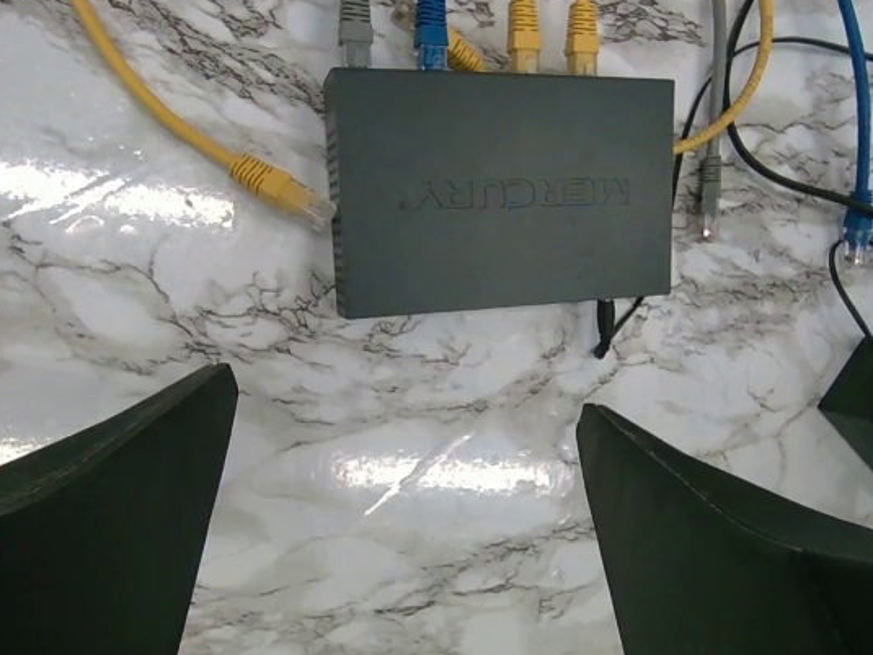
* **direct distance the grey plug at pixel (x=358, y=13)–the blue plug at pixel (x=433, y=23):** 0.032 m
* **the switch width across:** 0.098 m
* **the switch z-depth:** 0.275 m
